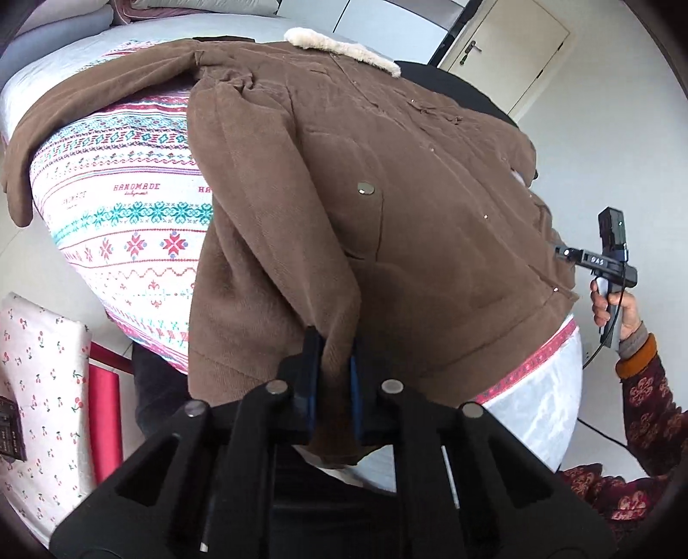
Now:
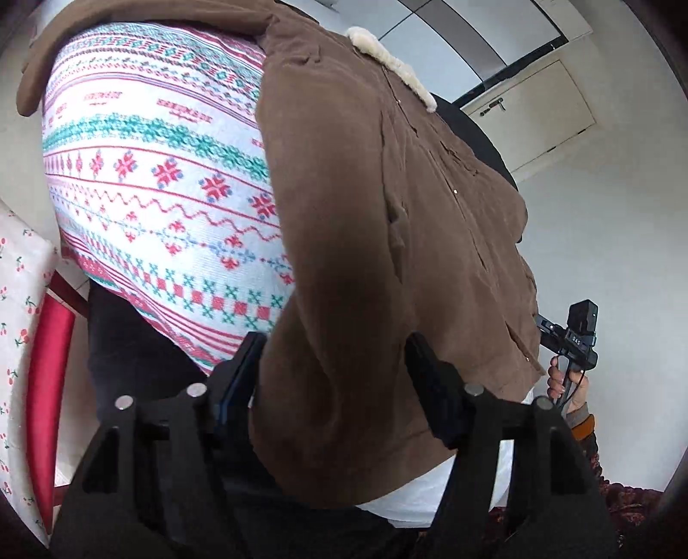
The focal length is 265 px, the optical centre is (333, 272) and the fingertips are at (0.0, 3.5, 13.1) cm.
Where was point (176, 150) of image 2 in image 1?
[137, 224]
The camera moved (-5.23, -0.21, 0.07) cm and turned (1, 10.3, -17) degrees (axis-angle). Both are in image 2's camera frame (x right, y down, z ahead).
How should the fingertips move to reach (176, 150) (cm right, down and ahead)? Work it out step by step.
Same point in image 1: (137, 224)
Lens distortion: too large to triangulate
Depth: about 11.1 cm
Right of the camera: about -8.3 cm
Down from the camera: about -6.5 cm
From the fingertips = (right, down, depth) - fingertips = (-8.3, -6.5, 11.1) - (0.0, 3.5, 13.1) = (-8.3, -10.0, -2.0) cm
Is that point where the fingertips would close? no
